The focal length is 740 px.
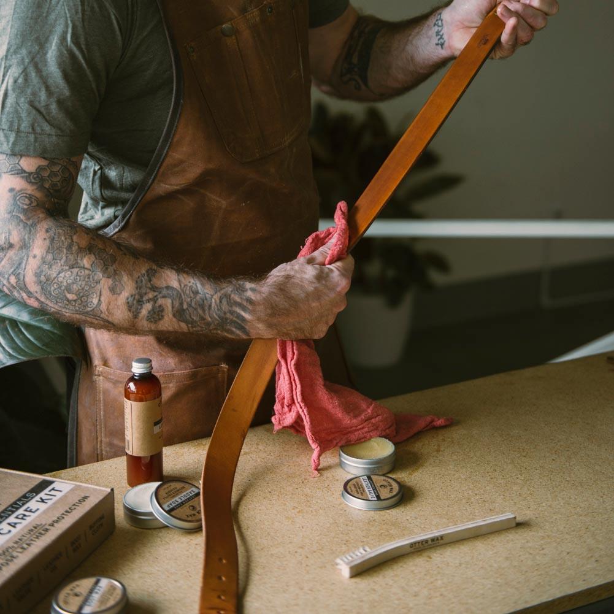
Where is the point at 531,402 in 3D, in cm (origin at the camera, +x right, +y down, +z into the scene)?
(43, 18, 143)

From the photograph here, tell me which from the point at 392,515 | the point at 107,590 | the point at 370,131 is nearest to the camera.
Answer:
the point at 107,590

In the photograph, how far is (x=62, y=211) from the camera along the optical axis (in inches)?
45.1

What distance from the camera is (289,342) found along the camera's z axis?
1.18 m

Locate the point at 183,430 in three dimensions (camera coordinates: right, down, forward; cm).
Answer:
(-22, 22, 133)

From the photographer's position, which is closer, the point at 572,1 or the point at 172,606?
the point at 172,606

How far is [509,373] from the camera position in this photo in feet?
5.13

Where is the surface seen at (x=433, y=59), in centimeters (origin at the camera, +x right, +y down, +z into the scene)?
(28, -55, 163)

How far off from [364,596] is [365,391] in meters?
2.93

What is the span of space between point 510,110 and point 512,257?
906 mm

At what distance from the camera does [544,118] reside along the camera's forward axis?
4.37m

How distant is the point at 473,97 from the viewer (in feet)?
13.5

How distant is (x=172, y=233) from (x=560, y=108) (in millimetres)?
3734

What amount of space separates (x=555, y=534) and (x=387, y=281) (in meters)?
3.05

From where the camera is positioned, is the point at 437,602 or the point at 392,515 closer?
the point at 437,602

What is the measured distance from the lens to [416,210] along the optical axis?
4.12 meters

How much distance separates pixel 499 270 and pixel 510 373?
314cm

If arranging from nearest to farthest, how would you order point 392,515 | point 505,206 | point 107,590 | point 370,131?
point 107,590 → point 392,515 → point 370,131 → point 505,206

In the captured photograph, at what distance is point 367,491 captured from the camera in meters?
1.09

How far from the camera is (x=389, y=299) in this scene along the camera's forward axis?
3979 millimetres

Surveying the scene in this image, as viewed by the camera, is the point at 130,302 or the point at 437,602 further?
the point at 130,302

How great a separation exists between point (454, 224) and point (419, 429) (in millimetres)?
3173

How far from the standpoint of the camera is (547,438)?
128cm
